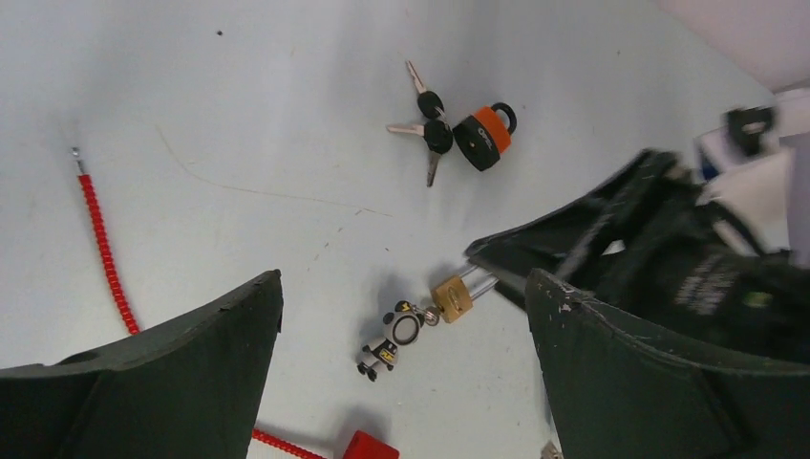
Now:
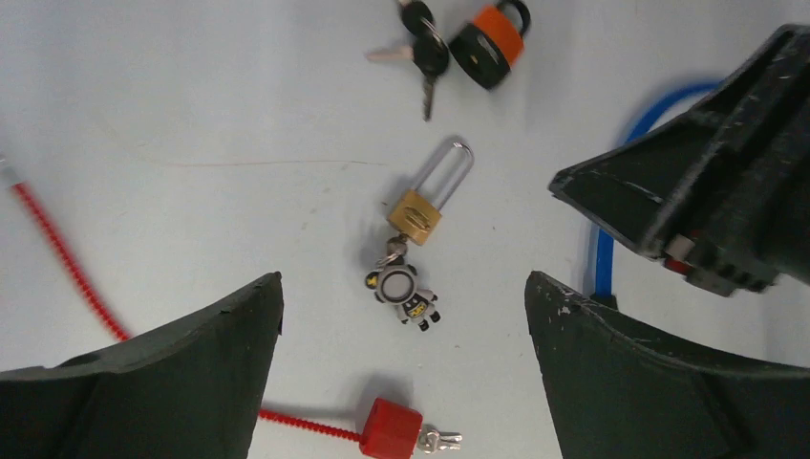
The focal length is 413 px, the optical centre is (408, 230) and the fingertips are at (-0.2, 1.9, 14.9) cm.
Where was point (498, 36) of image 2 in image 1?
[492, 130]
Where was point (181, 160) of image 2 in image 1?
[223, 181]
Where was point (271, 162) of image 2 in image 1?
[298, 197]
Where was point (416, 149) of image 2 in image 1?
[419, 209]
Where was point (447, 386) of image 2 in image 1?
[422, 429]
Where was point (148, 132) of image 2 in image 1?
[200, 153]
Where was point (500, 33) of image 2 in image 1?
[494, 128]
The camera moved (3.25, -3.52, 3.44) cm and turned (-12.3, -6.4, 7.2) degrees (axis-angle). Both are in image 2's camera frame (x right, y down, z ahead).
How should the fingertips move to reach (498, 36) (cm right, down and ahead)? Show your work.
Match in image 1: (492, 130)
Lens distortion: small
With the camera's turn undone = (492, 130) rotated by (12.3, 6.4, -7.2) degrees = (530, 10)
Shift in x = 530 - 498 = 32 px
Pixels from centre = 530 - 408 = 122 px
Depth = (focal length × move right - pixels from centre × move ahead) / shift = (413 × 3.25 - 122 × 3.44) / 32 = (1342.25 - 419.68) / 32 = 922.57 / 32 = 28.8 cm
Right of the camera = (x - centre x) × depth / focal length = (498 - 408) × 28.8 / 413 = 6.3 cm
Down from the camera = (y - centre y) × depth / focal length = (36 - 230) × 28.8 / 413 = -13.5 cm
Offset = (right, down, depth) - fingertips = (6.3, -13.5, 28.8) - (-0.2, 1.9, 14.9) = (6.5, -15.4, 13.9) cm
Between the fingers? no
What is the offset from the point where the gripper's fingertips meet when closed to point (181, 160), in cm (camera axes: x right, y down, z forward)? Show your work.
Match in image 1: (223, 181)
Lens distortion: small
With the camera's turn undone = (223, 181) rotated by (12.3, 6.4, -7.2) degrees = (259, 113)
Shift in x = 259 - 181 = 78 px
Pixels from centre = 259 - 408 = -149 px
Depth = (focal length × move right - pixels from centre × move ahead) / shift = (413 × 3.25 - (-149) × 3.44) / 78 = (1342.25 - (-512.56)) / 78 = 1854.81 / 78 = 23.8 cm
Right of the camera = (x - centre x) × depth / focal length = (181 - 408) × 23.8 / 413 = -13.1 cm
Down from the camera = (y - centre y) × depth / focal length = (160 - 230) × 23.8 / 413 = -4.0 cm
Offset = (right, down, depth) - fingertips = (-13.1, -4.0, 23.8) - (-0.2, 1.9, 14.9) = (-12.9, -5.9, 8.9) cm
Between the fingers? no
